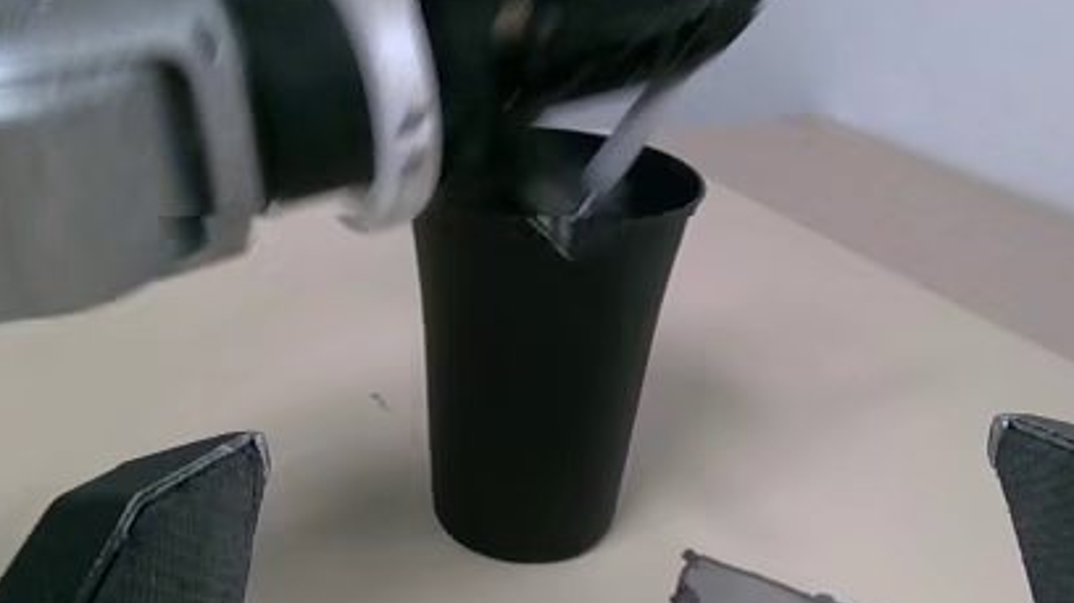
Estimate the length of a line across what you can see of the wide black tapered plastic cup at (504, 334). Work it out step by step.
True size ≈ 6.6 cm
Opposite edges: (425, 312), (643, 373)
Size in pixels = √((643 - 425)² + (373 - 312)²) = 226 px
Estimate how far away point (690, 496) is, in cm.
35.1
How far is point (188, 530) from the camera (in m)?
0.082
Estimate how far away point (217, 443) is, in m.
0.092
